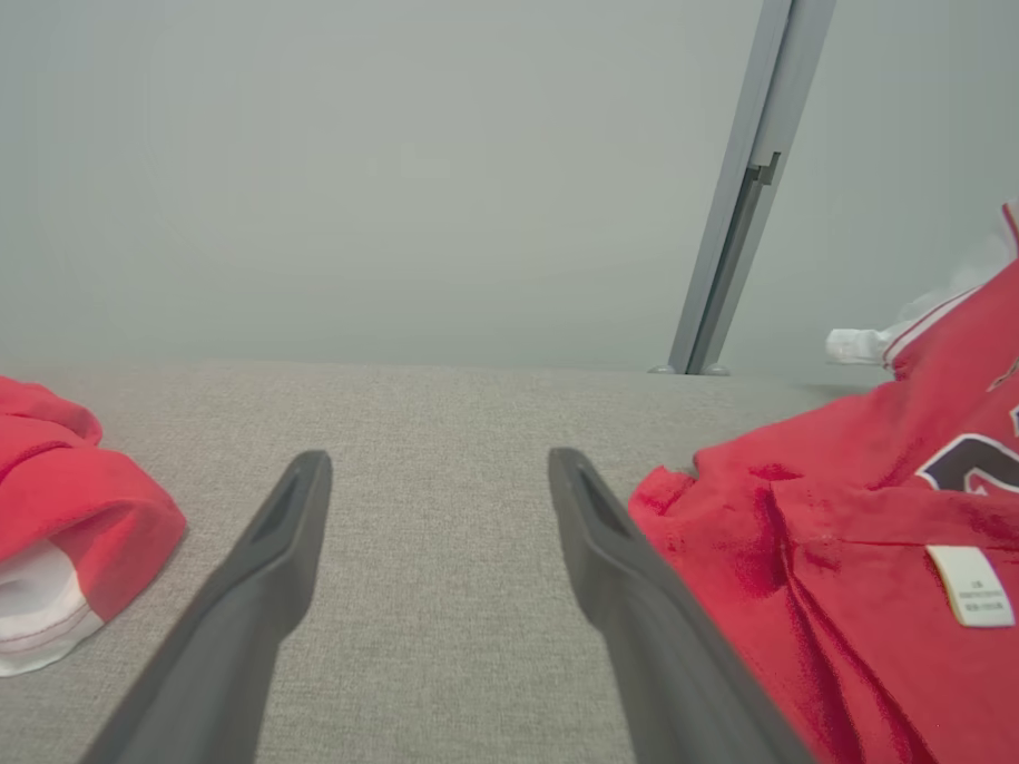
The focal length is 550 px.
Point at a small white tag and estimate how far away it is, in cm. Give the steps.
Position in the image: (981, 608)
Edges: (955, 546), (989, 626)
Span in pixels = √((989 - 955)² + (626 - 546)²) = 87 px
Real span ≈ 3.1 cm
Depth = focal length · real span / span in pixels = 550 · 3.1 / 87 = 19.6 cm
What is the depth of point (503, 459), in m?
0.30
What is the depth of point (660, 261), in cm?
66.2
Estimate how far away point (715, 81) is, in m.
0.56
